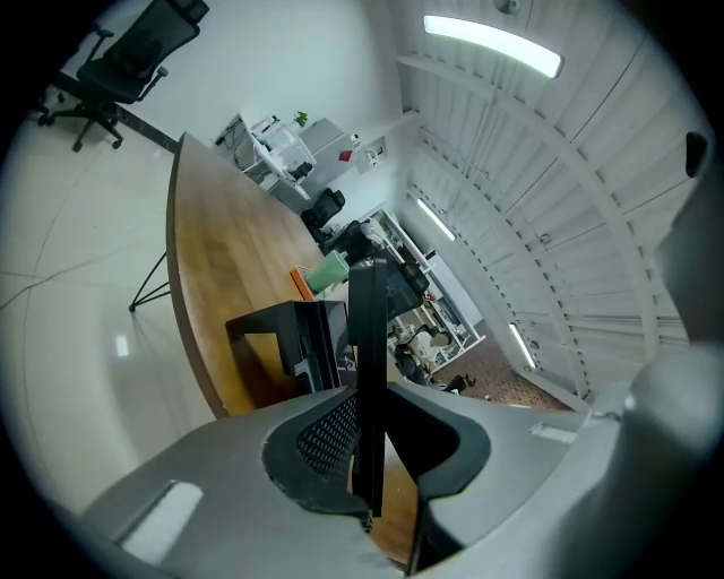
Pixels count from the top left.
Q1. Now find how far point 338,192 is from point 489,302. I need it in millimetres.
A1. 3577 millimetres.

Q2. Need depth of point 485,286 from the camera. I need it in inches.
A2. 123 inches.

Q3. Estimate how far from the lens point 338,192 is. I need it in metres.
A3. 2.25 metres.

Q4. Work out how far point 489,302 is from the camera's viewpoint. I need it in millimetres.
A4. 3162 millimetres.

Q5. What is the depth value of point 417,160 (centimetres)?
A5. 266 centimetres.

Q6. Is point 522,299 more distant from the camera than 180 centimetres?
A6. Yep.

